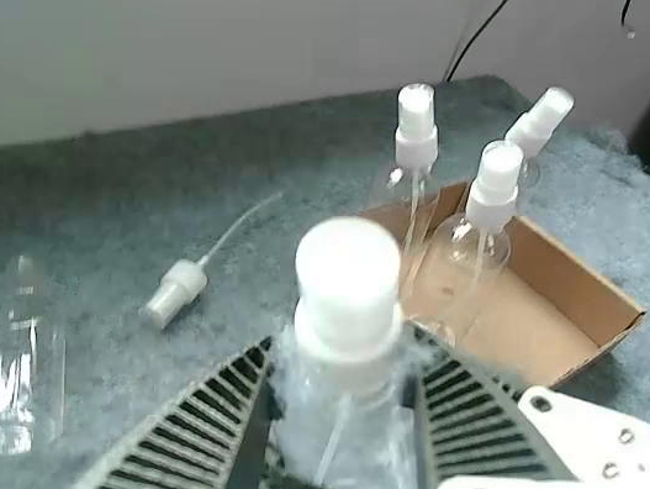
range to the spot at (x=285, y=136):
54 cm
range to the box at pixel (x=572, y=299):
40 cm
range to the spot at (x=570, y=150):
59 cm
